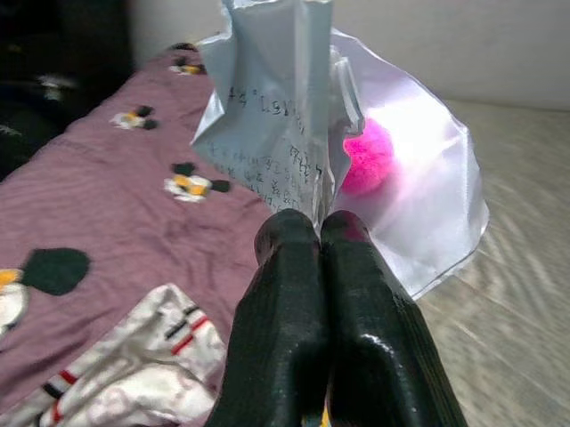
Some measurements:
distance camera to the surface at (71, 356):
35.1 centimeters
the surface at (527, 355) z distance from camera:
48.9 centimeters
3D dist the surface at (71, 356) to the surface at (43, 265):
22.0 centimeters
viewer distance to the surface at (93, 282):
49.5 centimeters
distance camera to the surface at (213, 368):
35.9 centimeters
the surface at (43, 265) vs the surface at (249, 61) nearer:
The surface at (249, 61)
